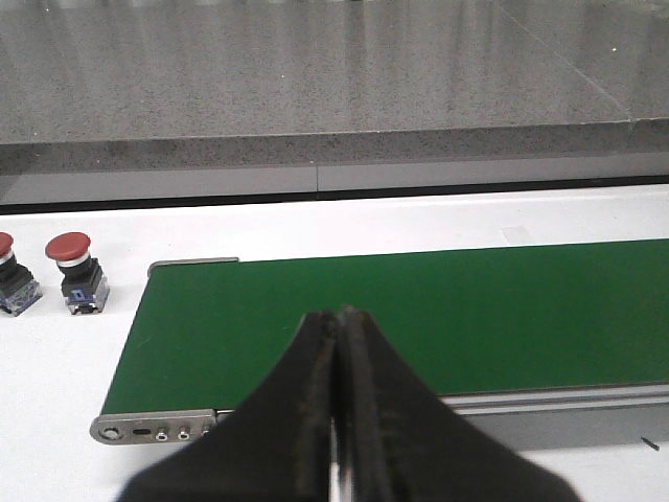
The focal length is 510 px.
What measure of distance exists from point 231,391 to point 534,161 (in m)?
0.474

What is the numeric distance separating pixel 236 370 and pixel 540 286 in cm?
25.3

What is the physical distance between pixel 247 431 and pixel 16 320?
52.7 cm

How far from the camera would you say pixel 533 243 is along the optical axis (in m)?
0.586

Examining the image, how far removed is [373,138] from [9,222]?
1.498 feet

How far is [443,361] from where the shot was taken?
0.365 meters

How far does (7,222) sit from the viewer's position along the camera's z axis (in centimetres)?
63.4

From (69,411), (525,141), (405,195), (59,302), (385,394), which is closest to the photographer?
(385,394)

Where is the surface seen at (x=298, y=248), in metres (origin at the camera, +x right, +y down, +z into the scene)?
(-0.042, 0.023, 0.581)

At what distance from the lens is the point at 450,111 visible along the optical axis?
0.638m

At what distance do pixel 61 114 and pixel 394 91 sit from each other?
0.430 m

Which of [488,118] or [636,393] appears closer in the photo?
[636,393]

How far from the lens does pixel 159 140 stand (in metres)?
0.597

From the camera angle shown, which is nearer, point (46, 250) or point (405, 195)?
point (46, 250)

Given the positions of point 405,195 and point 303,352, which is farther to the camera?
point 405,195

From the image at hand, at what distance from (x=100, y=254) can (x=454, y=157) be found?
1.404 feet

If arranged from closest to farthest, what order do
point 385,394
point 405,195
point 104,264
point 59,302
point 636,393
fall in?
point 385,394, point 636,393, point 59,302, point 104,264, point 405,195

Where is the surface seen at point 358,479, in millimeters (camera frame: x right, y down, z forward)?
(3, 35, 72)

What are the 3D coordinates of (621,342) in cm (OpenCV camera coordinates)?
(20.8, 8.3, 37.5)

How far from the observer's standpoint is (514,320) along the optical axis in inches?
15.56

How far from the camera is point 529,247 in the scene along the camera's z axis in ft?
1.527

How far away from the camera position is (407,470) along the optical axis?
0.203 feet

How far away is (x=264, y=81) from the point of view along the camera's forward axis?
2.412 feet
